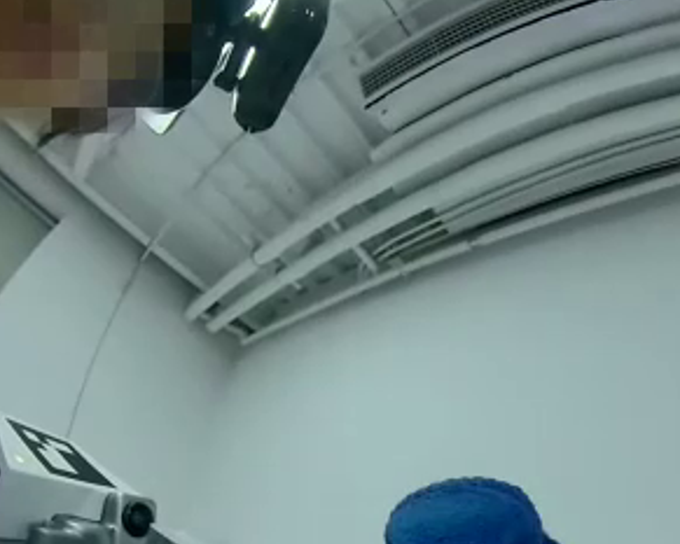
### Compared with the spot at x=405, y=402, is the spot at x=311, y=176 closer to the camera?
no

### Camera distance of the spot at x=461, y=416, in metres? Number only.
1.01

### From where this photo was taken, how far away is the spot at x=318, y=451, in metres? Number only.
1.39

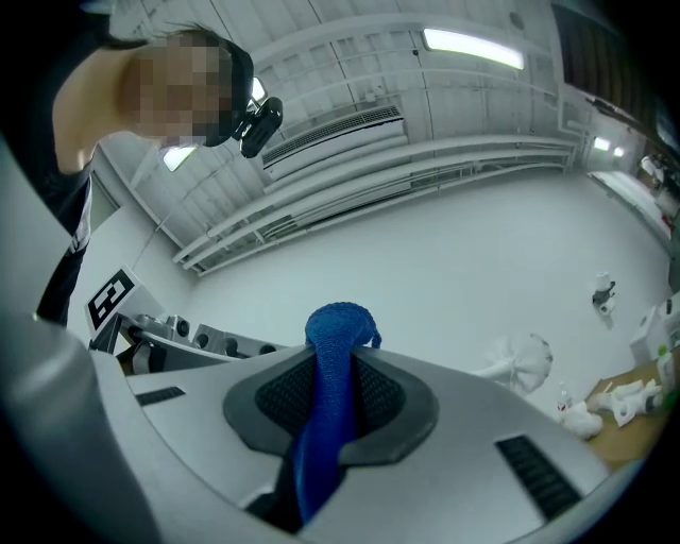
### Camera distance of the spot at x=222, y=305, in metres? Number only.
1.45

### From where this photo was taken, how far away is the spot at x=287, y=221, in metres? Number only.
1.64

